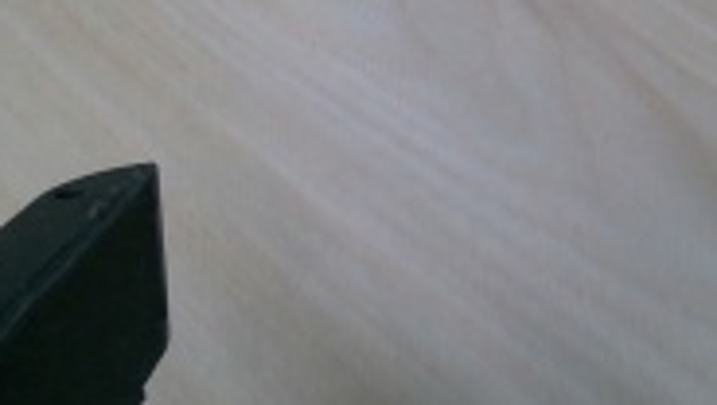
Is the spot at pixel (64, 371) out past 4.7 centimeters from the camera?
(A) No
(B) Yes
(B) Yes
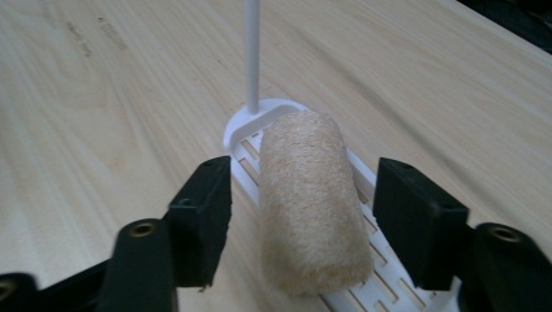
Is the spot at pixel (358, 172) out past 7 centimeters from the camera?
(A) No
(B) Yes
(B) Yes
